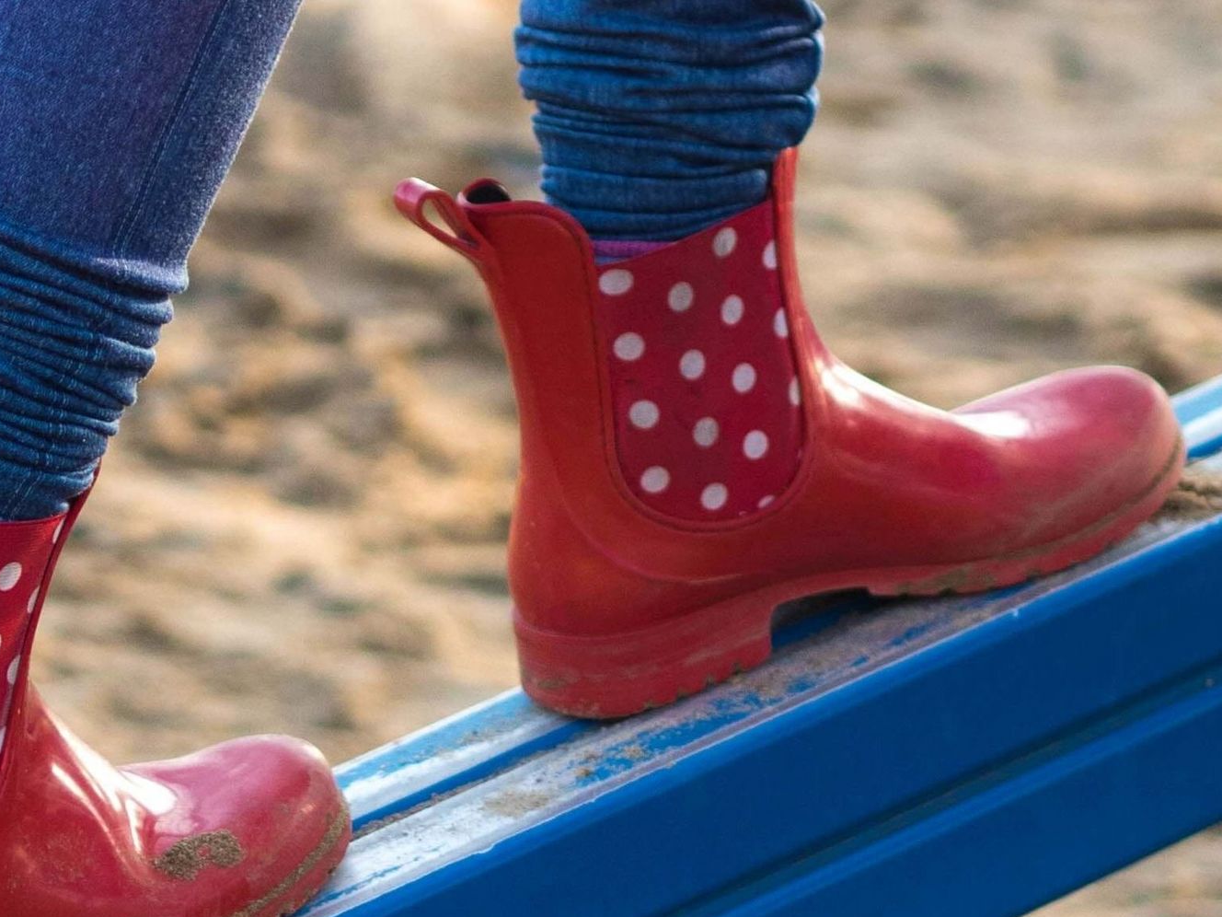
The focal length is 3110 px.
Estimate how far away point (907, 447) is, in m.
1.299
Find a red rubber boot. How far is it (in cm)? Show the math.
Pixel: (755, 457)
Opposite edges: (520, 415), (1148, 512)
Span in pixels = sqrt((1148 - 520)^2 + (512 - 415)^2) = 635 px
True span ≈ 26.3 cm
Depth = focal length * true span / span in pixels = 3110 * 26.3 / 635 = 128.8 cm
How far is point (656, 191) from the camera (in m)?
1.232
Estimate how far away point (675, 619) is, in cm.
129.2
